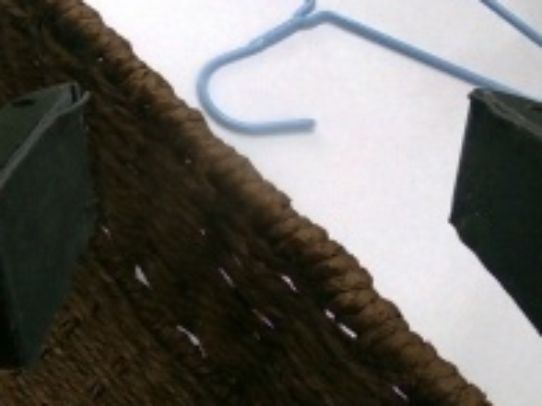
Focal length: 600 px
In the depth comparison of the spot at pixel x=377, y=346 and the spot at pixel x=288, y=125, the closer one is the spot at pixel x=377, y=346.
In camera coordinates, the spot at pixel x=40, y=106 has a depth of 0.099 meters.
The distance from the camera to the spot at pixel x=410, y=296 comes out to 0.261 meters.
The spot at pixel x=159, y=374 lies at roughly 0.216 meters from the camera.
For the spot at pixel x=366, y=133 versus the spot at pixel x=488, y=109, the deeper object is the spot at pixel x=366, y=133.
